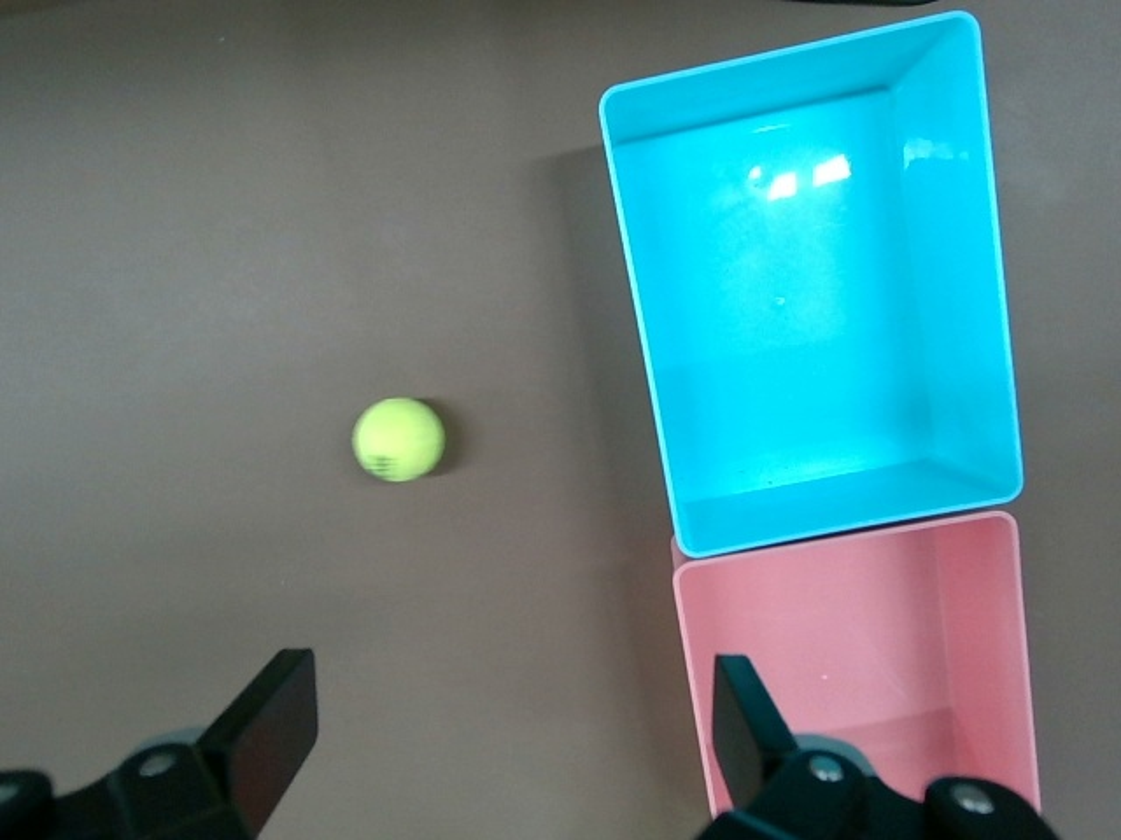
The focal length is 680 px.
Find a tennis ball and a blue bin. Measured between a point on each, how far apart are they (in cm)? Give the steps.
Tennis ball: at (398, 433), depth ≈ 52.9 cm
Blue bin: at (808, 191), depth ≈ 53.3 cm
Gap across the image ≈ 37.4 cm
Depth gap = 53.3 − 52.9 = 0.4 cm
Distance = √(gap across the image² + depth gap²) = √(37.4² + 0.4²) = 37.4 cm
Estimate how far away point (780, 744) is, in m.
0.11
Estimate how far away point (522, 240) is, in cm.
54.6
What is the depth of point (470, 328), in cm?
55.8
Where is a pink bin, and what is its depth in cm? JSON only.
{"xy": [885, 643], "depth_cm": 58.1}
